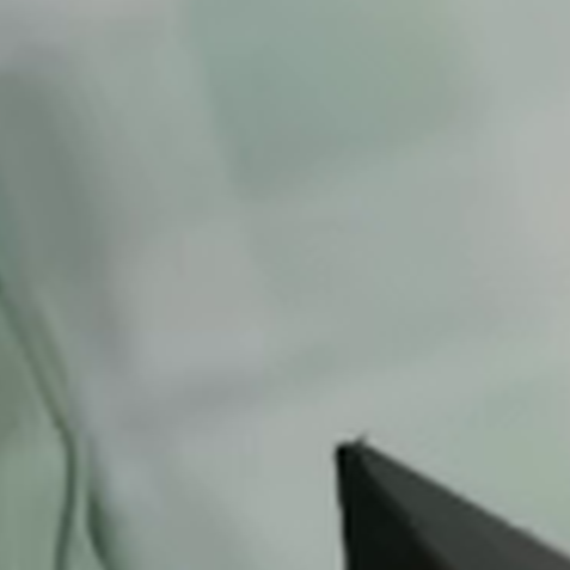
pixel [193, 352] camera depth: 238 millimeters
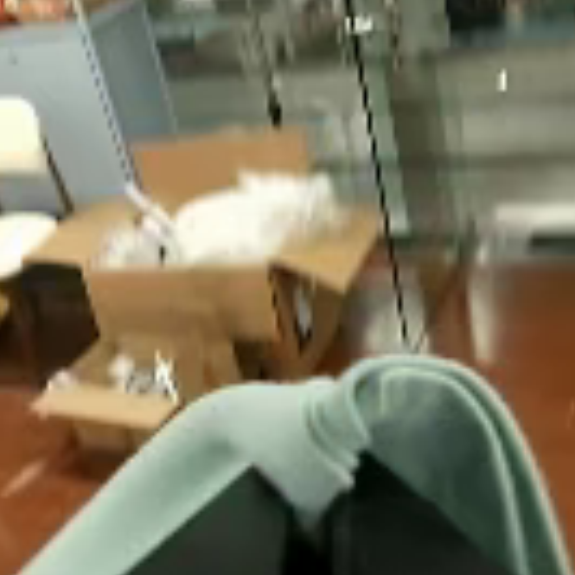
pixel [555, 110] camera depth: 1591 millimeters
